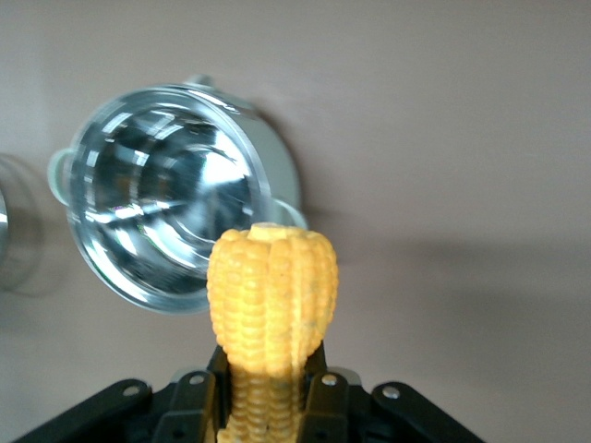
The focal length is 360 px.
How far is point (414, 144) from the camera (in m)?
0.428
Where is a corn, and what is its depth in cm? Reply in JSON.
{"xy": [273, 272], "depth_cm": 12.4}
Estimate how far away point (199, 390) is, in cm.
11.1
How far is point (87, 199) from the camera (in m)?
0.400
